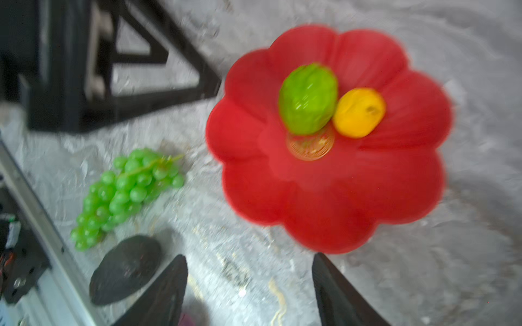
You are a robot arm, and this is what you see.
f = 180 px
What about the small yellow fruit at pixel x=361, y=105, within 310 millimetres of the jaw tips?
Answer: yes
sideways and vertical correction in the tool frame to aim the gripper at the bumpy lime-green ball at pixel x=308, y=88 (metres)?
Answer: right 0.066 metres, up 0.064 metres
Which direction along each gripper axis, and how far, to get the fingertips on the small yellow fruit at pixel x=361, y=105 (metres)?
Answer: right 0.121 metres, up 0.049 metres, forward 0.131 metres
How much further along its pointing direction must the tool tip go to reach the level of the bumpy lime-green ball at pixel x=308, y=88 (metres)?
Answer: 0.139 metres
